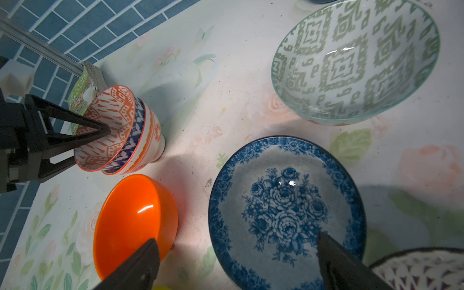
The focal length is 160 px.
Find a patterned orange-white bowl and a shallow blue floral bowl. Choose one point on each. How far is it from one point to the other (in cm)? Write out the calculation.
Patterned orange-white bowl: at (112, 109), depth ≈ 25.4 cm
Shallow blue floral bowl: at (284, 193), depth ≈ 17.1 cm
Offset across the image ≈ 26.4 cm
Depth offset = 25.4 - 17.1 = 8.3 cm
Distance = √(offset across the image² + depth offset²) = √(26.4² + 8.3²) = 27.7 cm
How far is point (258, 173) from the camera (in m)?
0.18
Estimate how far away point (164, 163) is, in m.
0.27
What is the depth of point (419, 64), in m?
0.12
